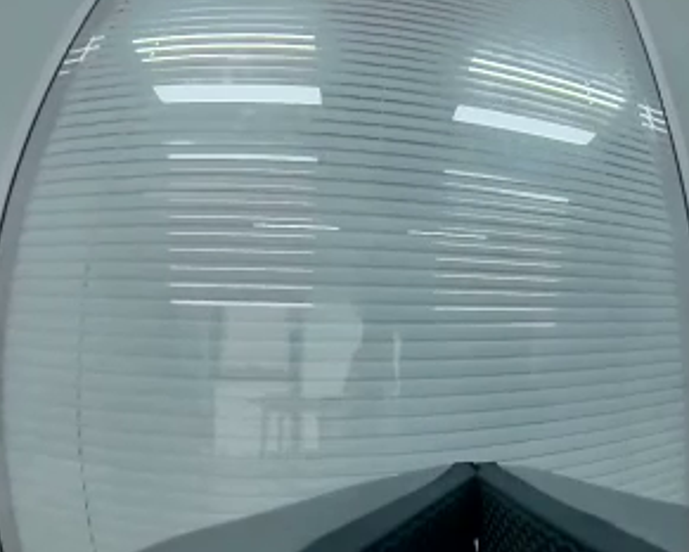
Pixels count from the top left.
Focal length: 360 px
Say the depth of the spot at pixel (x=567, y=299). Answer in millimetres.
Maybe 412 mm.

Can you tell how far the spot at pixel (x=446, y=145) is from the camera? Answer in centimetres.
Roughly 46.6 cm.

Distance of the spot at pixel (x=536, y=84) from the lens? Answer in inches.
About 19.2 in.

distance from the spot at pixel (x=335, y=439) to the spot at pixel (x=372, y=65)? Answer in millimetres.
Estimated: 507 mm.

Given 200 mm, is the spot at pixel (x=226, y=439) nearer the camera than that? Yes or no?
No

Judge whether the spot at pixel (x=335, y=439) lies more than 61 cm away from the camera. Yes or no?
No

